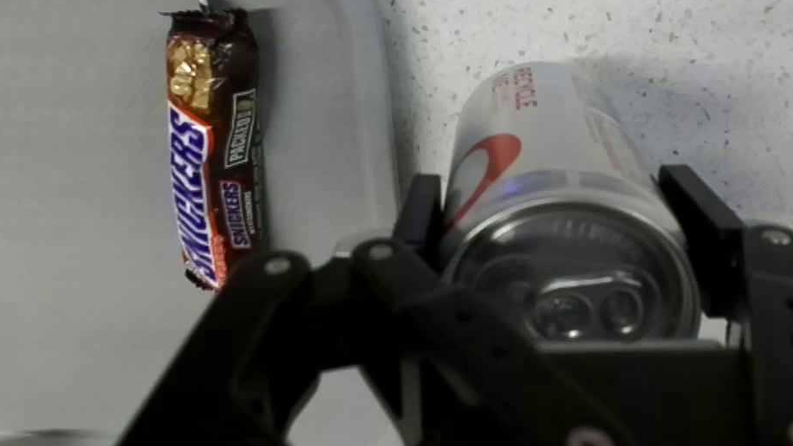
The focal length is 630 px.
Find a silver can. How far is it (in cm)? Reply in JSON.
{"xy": [562, 240], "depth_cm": 13.2}
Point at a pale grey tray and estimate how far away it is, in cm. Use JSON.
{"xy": [39, 304], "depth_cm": 32.8}
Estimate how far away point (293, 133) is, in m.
0.267
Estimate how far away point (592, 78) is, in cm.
24.1
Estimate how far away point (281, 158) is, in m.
0.273
